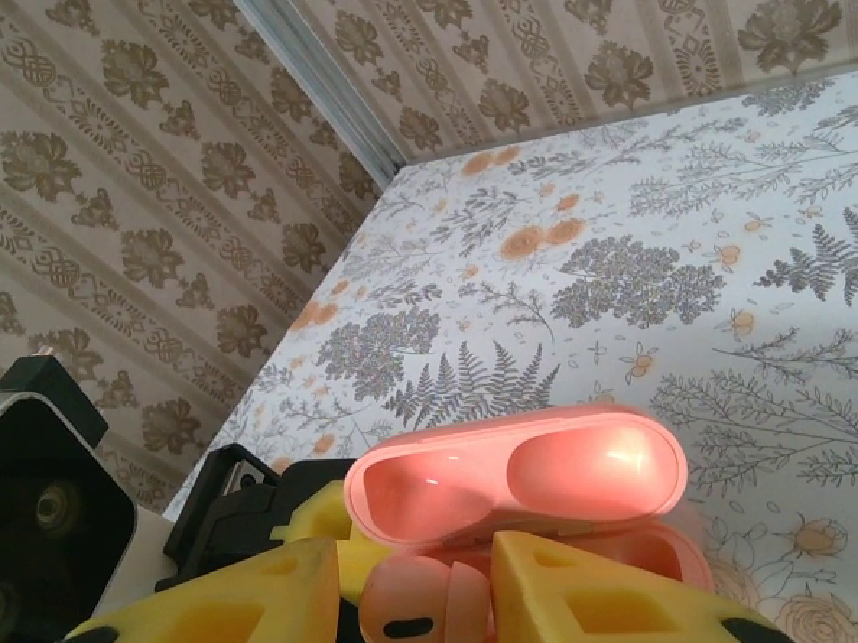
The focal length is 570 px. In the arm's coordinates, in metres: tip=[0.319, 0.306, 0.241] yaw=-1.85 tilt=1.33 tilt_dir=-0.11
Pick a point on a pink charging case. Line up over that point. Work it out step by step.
Pink charging case: pixel (587, 468)
Where the gripper would land: (432, 572)
Error right in the image ~ 0.030 m
Error up in the image ~ 0.012 m
Image right, in the arm's axes = (cos(yaw), sin(yaw)) = (cos(-1.85), sin(-1.85)) = (-0.276, -0.961)
Image up, in the arm's axes = (-sin(yaw), cos(yaw)) = (0.961, -0.276)
Move = error right * image right + error up * image up = 0.030 * (-0.276, -0.961) + 0.012 * (0.961, -0.276) = (0.003, -0.032) m
Goal = tip + move = (0.319, 0.306) + (0.003, -0.032) = (0.322, 0.274) m
Length of the move = sqrt(0.003**2 + (-0.032)**2) = 0.032 m
Already lined up (within 0.02 m)? 0.032 >= 0.02, so no
